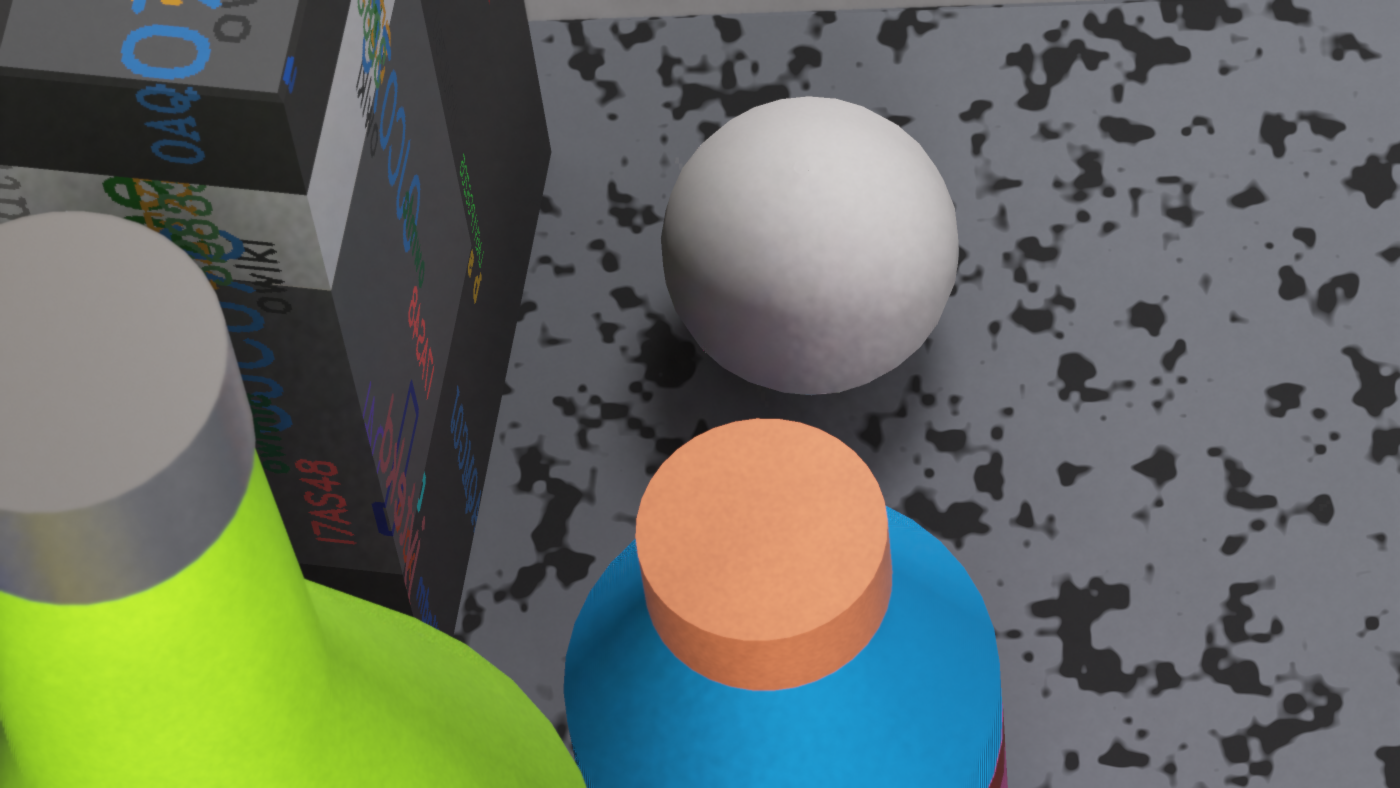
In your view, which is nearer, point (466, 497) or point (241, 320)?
point (241, 320)

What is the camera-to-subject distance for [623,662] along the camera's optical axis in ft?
2.27

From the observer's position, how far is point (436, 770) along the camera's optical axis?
55.7 centimetres

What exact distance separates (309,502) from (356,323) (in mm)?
42

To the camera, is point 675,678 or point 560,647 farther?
point 560,647

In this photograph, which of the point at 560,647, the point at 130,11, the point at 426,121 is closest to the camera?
the point at 130,11

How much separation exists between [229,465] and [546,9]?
142.6 centimetres

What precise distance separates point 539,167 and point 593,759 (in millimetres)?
162

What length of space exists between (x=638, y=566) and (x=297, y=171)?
0.07 meters

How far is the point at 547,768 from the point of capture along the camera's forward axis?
0.58 metres

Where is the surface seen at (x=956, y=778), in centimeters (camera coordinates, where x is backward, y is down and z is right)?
(-69.6, 4.7, 3.2)

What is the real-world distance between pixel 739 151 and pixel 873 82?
5.8 centimetres

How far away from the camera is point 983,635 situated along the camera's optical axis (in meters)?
0.70

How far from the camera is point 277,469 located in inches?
29.42

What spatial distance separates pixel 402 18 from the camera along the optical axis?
73.0cm

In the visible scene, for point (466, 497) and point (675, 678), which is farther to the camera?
point (466, 497)

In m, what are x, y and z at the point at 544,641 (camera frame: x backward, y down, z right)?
(-0.810, 0.035, -0.022)

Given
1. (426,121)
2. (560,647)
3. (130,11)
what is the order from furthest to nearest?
(560,647) → (426,121) → (130,11)

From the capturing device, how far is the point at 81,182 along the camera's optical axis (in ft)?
2.26

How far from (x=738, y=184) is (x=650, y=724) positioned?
0.425 feet

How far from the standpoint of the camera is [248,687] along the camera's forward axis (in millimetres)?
519

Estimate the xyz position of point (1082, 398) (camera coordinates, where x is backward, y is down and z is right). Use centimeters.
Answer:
(-82.4, 0.1, 5.6)

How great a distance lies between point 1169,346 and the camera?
82.7cm
